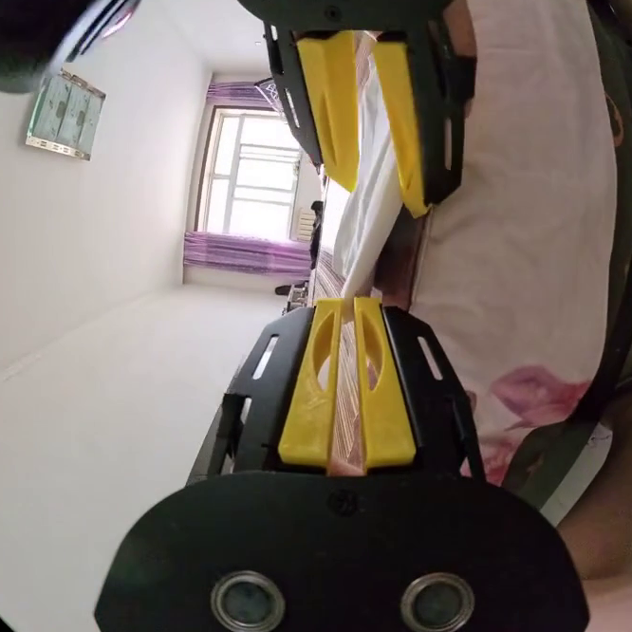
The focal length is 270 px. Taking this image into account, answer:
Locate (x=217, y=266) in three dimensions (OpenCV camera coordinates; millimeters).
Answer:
(-1781, -879, 4619)

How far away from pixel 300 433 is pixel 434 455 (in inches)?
1.45

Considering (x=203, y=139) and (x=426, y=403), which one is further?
(x=203, y=139)

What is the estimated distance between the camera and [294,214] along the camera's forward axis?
4657 millimetres

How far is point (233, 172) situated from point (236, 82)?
1.709 m

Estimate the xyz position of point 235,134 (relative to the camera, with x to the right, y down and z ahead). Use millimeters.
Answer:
(-1535, -3261, 4098)

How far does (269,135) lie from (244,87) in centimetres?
101.7

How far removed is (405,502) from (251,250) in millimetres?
4823

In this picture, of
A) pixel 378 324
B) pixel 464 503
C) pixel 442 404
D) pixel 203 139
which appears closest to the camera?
pixel 464 503

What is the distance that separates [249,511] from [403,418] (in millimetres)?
48

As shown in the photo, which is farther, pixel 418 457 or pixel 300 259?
pixel 300 259

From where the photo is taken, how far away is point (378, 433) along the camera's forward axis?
0.069 meters

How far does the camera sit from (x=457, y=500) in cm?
4.5

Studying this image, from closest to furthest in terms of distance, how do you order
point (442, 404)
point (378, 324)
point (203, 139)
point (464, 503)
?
point (464, 503), point (442, 404), point (378, 324), point (203, 139)

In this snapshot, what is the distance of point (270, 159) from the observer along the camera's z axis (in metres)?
4.339

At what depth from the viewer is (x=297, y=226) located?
471.5 centimetres

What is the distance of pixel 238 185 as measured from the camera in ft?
14.610

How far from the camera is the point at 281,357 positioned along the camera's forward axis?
3.66 inches

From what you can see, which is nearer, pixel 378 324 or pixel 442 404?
pixel 442 404

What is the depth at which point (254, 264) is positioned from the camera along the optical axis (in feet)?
15.261

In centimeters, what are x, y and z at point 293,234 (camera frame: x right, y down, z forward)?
(-42.4, -148.1, 475.8)

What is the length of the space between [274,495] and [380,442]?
0.103 feet

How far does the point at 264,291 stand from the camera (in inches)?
192.08
